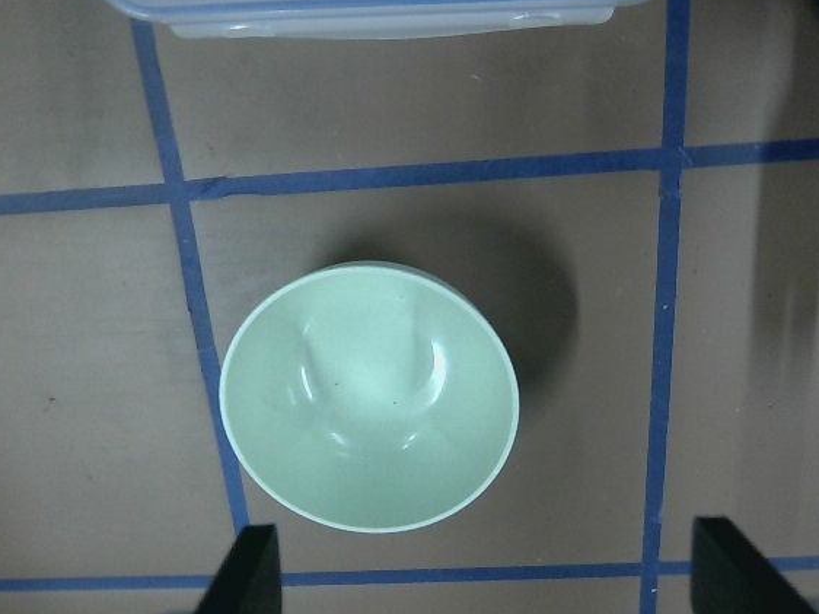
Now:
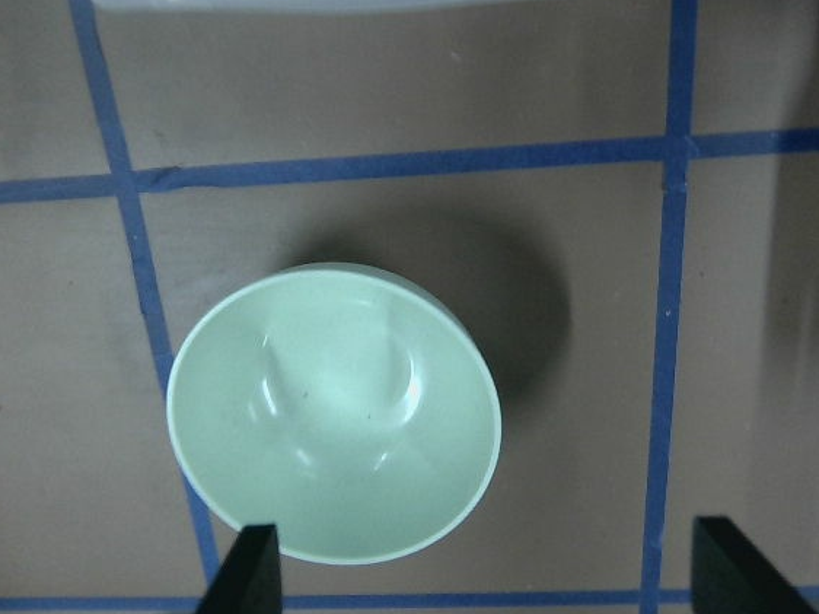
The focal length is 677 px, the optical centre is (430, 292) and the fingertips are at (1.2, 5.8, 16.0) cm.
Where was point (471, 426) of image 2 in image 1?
[490, 410]
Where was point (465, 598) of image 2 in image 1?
[481, 571]
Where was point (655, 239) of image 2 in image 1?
[653, 240]
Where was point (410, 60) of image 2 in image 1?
[436, 81]
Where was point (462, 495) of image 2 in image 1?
[481, 471]
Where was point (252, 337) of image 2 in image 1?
[293, 331]
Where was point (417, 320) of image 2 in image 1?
[441, 312]
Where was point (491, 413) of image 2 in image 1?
[509, 398]
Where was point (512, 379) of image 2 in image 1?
[526, 368]
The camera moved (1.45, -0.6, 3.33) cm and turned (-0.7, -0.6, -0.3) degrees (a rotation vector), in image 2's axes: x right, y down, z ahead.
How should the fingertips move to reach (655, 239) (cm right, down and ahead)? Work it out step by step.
In image 1: (653, 240)
Lens distortion: small
Without the rotation = (653, 240) rotated by (0.7, 0.6, 0.3) degrees = (661, 233)
Parallax in x = 661 - 655 = 6 px, too small to triangulate
Depth by eye ≈ 29.3 cm
Right of the camera = (x - centre x) × depth / focal length = (655 - 430) × 29.3 / 677 = 9.7 cm
Down from the camera = (y - centre y) × depth / focal length = (239 - 292) × 29.3 / 677 = -2.3 cm
From the fingertips = (right, down, depth) - fingertips = (9.7, -2.3, 29.3) - (1.2, 5.8, 16.0) = (8.5, -8.1, 13.3) cm
Between the fingers? no
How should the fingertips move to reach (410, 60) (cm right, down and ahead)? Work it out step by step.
In image 1: (436, 81)
Lens distortion: small
Without the rotation = (436, 81) rotated by (0.7, 0.6, 0.3) degrees = (444, 72)
Parallax in x = 444 - 410 = 34 px
Pixels from centre = 444 - 430 = 14 px
Depth = (focal length × move right - pixels from centre × move ahead) / parallax = (677 × 1.45 - 14 × 3.33) / 34 = (981.65 - 46.62) / 34 = 935.03 / 34 = 27.5 cm
Right of the camera = (x - centre x) × depth / focal length = (410 - 430) × 27.5 / 677 = -0.8 cm
Down from the camera = (y - centre y) × depth / focal length = (60 - 292) × 27.5 / 677 = -9.4 cm
From the fingertips = (right, down, depth) - fingertips = (-0.8, -9.4, 27.5) - (1.2, 5.8, 16.0) = (-2.0, -15.2, 11.5) cm
Between the fingers? no
